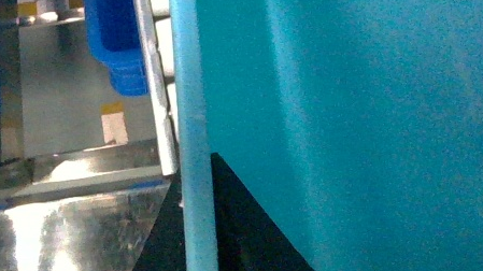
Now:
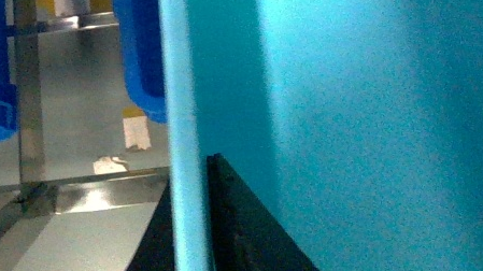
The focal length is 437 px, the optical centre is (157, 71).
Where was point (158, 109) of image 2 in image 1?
[119, 61]
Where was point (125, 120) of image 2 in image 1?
[103, 117]
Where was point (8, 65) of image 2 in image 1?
out of view
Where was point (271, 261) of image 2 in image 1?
on the gripper
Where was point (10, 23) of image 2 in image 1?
out of view
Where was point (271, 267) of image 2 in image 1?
on the gripper
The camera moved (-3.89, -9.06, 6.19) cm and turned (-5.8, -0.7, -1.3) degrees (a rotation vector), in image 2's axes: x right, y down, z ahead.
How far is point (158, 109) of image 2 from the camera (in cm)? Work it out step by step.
Same point in image 1: (119, 61)
Lens distortion: small
Corrected for the turn = (119, 61) rotated by (5.8, 0.7, 1.3) degrees = (125, 16)
Disparity in y = 16 − 109 = -93 px
Pixels from centre = 16 − 71 = -55 px
Depth = (focal length × move down − pixels from centre × move ahead) / disparity = (437 × (-9.06) − (-55) × 6.19) / (-93) = (-3959.22 − (-340.45)) / (-93) = -3618.77 / (-93) = 38.9 cm
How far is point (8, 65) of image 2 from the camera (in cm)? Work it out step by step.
Same point in image 1: out of view, so can't triangulate
Depth ≈ 55.1 cm
